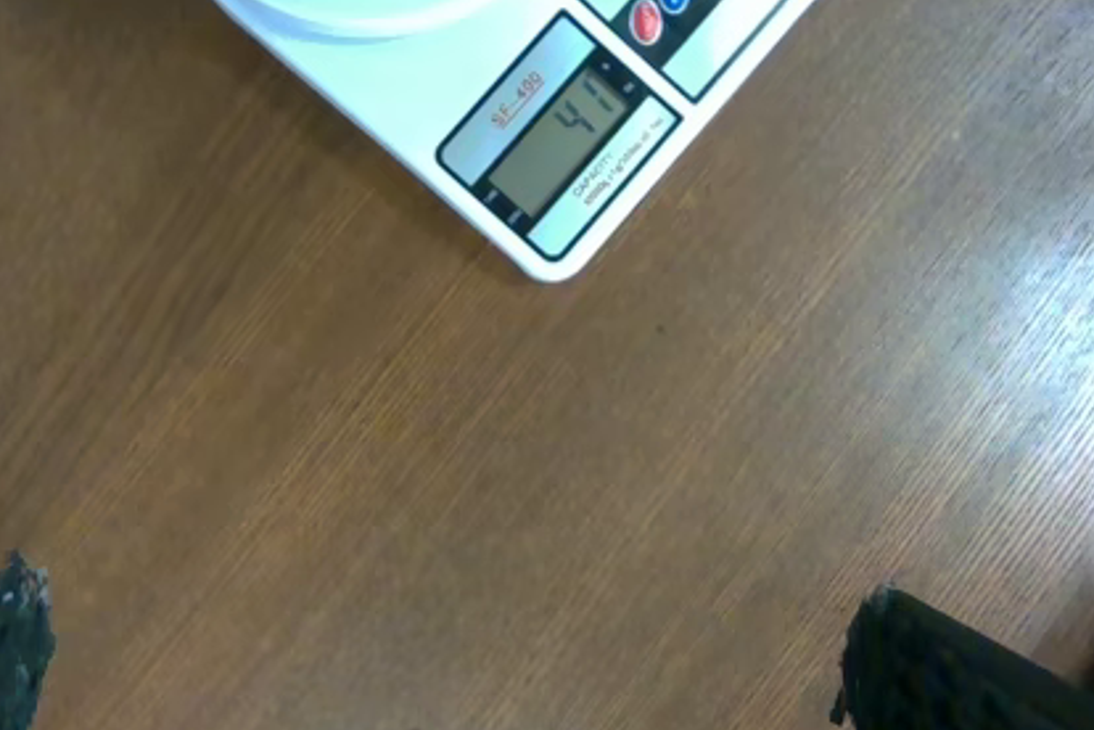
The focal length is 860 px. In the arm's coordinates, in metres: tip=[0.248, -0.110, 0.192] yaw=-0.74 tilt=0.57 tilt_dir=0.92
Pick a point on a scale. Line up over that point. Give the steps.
Scale: pixel (532, 30)
Where the gripper would land: (490, 489)
Error right in the image ≈ 0.013 m
Error up in the image ≈ 0.153 m
Image right, in the arm's axes = (cos(yaw), sin(yaw)) = (cos(-0.74), sin(-0.74)) = (0.738, -0.674)
Image up, in the arm's axes = (-sin(yaw), cos(yaw)) = (0.674, 0.738)
Move = error right × image right + error up × image up = 0.013 × (0.738, -0.674) + 0.153 × (0.674, 0.738) = (0.113, 0.104) m
Goal = tip + move = (0.248, -0.110) + (0.113, 0.104) = (0.361, -0.006) m
Distance to move = √(0.113² + 0.104²) = 0.154 m
Lined up already (within 0.02 m)? 0.154 ≥ 0.02, so no
